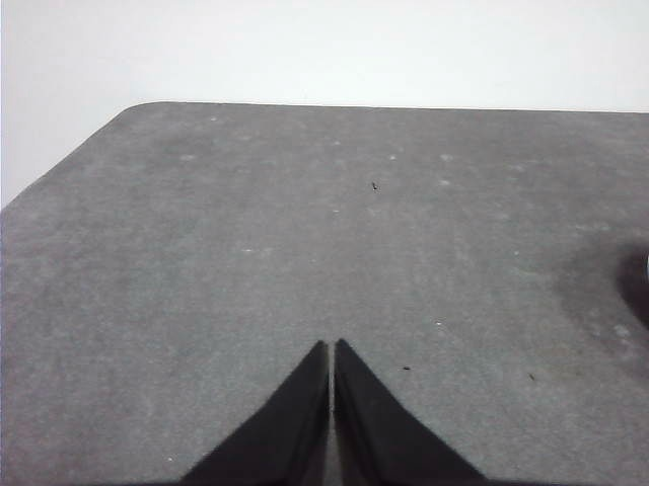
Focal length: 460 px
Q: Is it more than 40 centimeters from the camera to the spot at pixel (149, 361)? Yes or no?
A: No
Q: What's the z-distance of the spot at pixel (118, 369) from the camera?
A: I'd estimate 26.4 centimeters.
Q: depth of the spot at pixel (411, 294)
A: Its depth is about 32.7 centimeters.
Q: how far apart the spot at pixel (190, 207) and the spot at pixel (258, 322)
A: 16.9 centimeters
